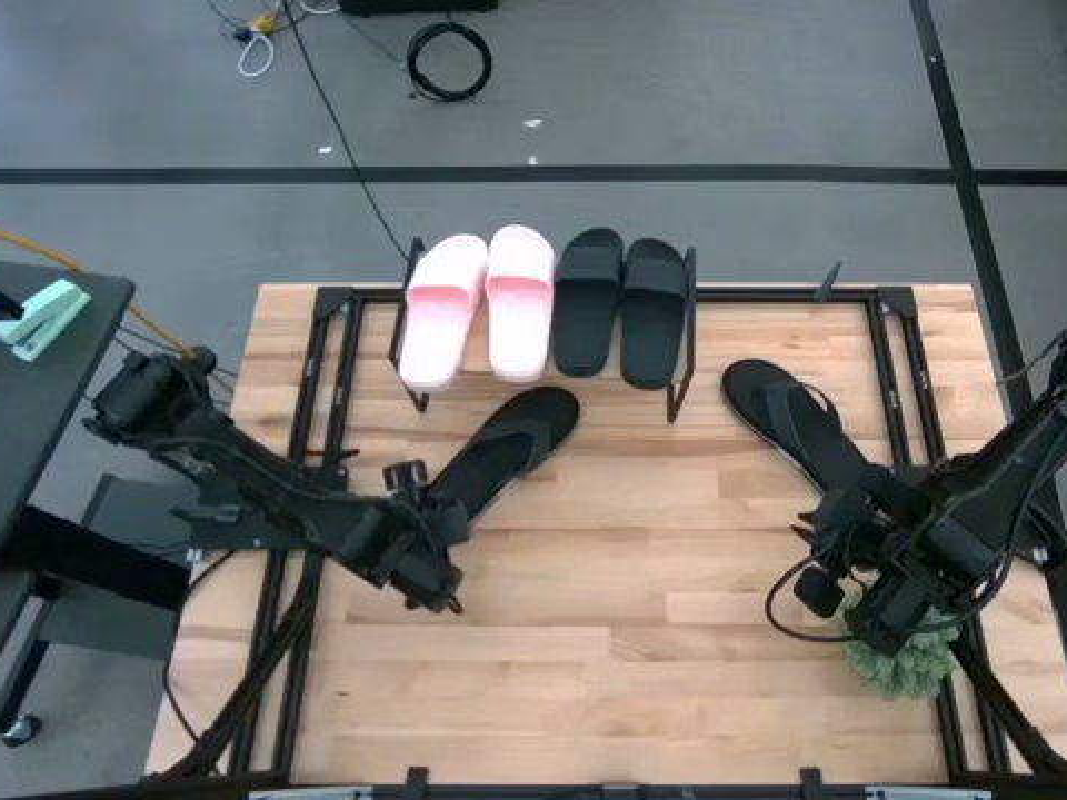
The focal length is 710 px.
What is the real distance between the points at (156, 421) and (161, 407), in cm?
1.5
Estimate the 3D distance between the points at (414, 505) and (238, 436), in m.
0.278
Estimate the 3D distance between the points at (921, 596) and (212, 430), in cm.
70.1
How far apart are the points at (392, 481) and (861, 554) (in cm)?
57.6
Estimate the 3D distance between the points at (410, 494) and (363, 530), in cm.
17.4
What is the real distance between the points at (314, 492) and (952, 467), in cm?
75.6
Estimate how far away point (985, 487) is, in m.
0.671
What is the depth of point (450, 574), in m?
0.795
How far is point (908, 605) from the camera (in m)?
0.689
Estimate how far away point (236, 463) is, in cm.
68.1
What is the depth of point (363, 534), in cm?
74.1
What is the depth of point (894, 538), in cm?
75.9
